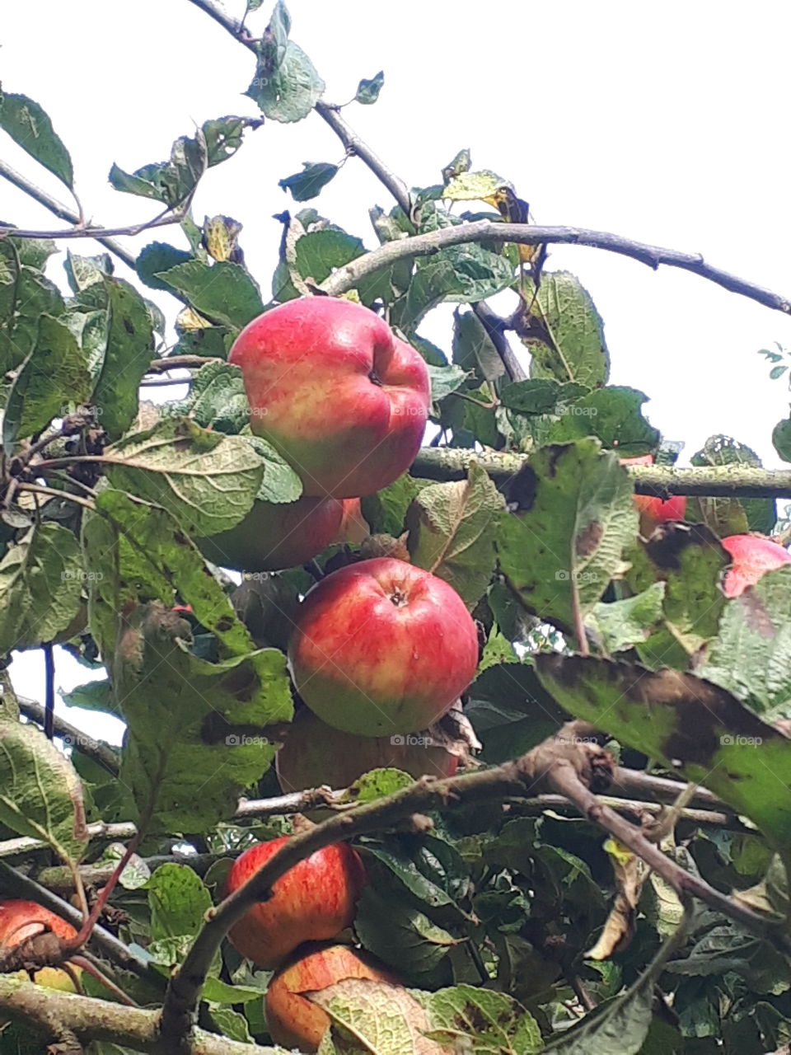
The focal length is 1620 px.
From this vantage point, how far off is the diseased leaf at x=565, y=530?
=> 20.4 in.
Could you work out the distance between the surface at x=192, y=775 and the diseased leaf at x=565, y=530?
=> 5.7 in.
Tell me the distance from the viewpoint to the apple at x=334, y=394.
=> 24.7 in.
